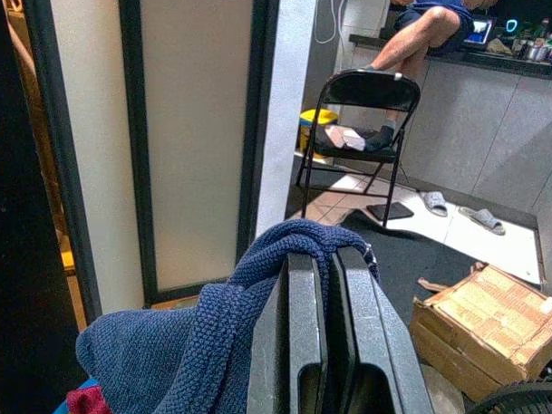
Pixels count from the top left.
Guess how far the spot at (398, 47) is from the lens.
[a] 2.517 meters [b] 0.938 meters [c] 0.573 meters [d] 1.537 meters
d

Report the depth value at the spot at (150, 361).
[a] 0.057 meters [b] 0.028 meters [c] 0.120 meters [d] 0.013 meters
c

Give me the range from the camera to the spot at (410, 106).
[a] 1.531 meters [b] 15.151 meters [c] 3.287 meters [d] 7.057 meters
a

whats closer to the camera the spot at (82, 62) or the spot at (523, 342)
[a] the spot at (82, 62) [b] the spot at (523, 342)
a

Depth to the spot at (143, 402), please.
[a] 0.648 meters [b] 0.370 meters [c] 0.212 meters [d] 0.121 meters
d

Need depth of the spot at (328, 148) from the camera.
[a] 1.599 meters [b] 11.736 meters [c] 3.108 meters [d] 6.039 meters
a

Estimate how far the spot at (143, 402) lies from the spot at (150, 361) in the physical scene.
0.014 meters

